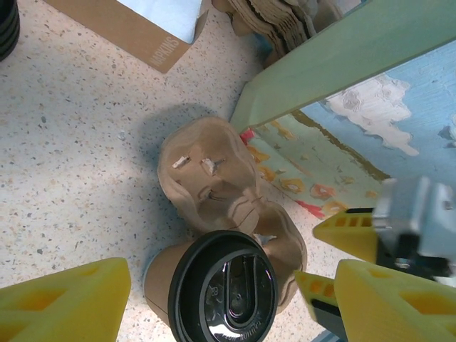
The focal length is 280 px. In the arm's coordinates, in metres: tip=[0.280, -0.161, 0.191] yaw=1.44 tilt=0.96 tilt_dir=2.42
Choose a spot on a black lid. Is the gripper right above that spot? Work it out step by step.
Black lid: at (222, 299)
Where the gripper would land: (98, 256)
Gap right in the picture ≈ 0.055 m
Gap up in the picture ≈ -0.024 m
Picture right, in the arm's axes = (cos(yaw), sin(yaw)) = (cos(1.44), sin(1.44)) = (0.130, 0.991)
Picture up, in the arm's axes = (-sin(yaw), cos(yaw)) = (-0.991, 0.130)
Move = gap right · picture right + gap up · picture up = 0.055 · (0.130, 0.991) + (-0.024) · (-0.991, 0.130) = (0.031, 0.051) m
Goal = tip + move = (0.280, -0.161) + (0.031, 0.051) = (0.311, -0.110) m
Distance to move = √(0.031² + 0.051²) = 0.060 m
Lined up (within 0.02 m)? 0.060 ≥ 0.02, so no
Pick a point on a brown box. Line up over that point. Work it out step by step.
Brown box: at (108, 18)
Where the gripper would land: (98, 256)
Gap right in the picture ≈ -0.027 m, ignoring height (the point only appears right of the landing spot because of the viewpoint)
Gap up in the picture ≈ 0.202 m
Picture right, in the arm's axes = (cos(yaw), sin(yaw)) = (cos(1.44), sin(1.44)) = (0.130, 0.991)
Picture up, in the arm's axes = (-sin(yaw), cos(yaw)) = (-0.991, 0.130)
Move = gap right · picture right + gap up · picture up = -0.027 · (0.130, 0.991) + 0.202 · (-0.991, 0.130) = (-0.204, 0.000) m
Goal = tip + move = (0.280, -0.161) + (-0.204, 0.000) = (0.076, -0.161) m
Distance to move = √((-0.204)² + 0.000²) = 0.204 m
Lined up before the move (within 0.02 m)? 0.204 ≥ 0.02, so no
